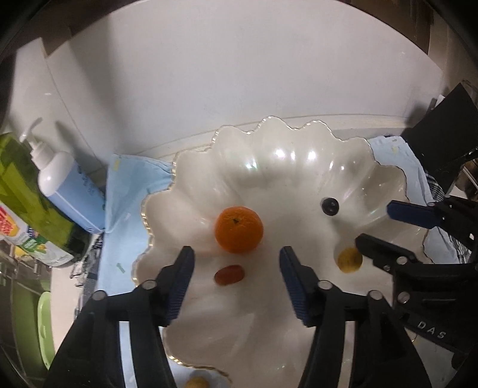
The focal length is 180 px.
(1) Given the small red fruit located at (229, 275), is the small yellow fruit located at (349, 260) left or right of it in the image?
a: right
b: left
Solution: a
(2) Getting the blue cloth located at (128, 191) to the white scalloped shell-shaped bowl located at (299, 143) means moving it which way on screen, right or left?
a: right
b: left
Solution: a
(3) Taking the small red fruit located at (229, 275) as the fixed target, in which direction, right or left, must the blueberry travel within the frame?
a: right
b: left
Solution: b
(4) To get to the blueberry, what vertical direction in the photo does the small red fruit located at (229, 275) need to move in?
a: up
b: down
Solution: a
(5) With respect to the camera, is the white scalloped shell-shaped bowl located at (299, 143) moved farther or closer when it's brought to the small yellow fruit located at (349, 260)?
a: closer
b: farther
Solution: a
